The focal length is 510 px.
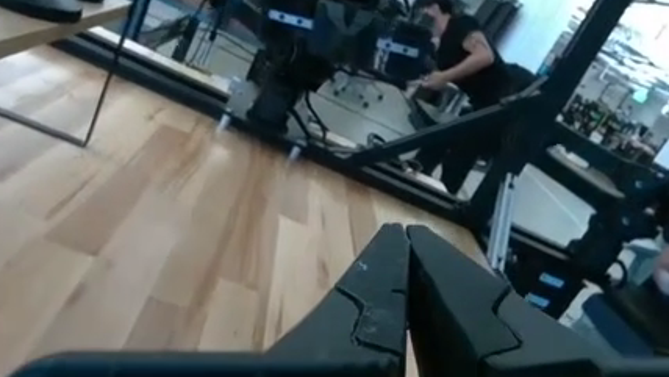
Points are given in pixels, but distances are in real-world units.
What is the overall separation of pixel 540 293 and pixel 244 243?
0.612 m

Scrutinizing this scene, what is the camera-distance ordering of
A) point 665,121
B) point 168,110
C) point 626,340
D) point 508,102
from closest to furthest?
point 168,110 < point 508,102 < point 626,340 < point 665,121

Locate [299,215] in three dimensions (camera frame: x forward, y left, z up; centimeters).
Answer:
(59.5, 4.0, -3.0)

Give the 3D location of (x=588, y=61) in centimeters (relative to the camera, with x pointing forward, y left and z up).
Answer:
(71.6, -37.2, 18.6)

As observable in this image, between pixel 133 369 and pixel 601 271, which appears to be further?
pixel 601 271

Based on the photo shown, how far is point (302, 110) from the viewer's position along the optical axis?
2.563 feet

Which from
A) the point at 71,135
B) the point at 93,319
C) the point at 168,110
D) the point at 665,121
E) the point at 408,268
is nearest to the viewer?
the point at 408,268

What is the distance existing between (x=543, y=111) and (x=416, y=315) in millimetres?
745

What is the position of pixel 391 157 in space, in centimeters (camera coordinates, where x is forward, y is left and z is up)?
(78.1, -8.9, 4.9)

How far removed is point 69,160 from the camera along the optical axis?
475 millimetres

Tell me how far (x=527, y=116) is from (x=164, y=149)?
20.67 inches

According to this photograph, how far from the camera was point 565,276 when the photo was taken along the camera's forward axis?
2.891 feet

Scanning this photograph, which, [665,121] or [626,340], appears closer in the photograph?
[626,340]

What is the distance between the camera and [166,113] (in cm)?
67.7

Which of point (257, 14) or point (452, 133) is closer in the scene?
point (257, 14)

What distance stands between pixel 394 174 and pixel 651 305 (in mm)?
1862

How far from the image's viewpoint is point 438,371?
77mm

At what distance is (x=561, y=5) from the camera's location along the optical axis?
4.089 meters

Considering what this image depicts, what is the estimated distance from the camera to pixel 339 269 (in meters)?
0.528

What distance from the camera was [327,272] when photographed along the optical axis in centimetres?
51.0

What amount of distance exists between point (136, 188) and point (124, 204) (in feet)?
0.114

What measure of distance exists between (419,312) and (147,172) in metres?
0.480

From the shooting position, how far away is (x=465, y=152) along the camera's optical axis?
0.870 meters
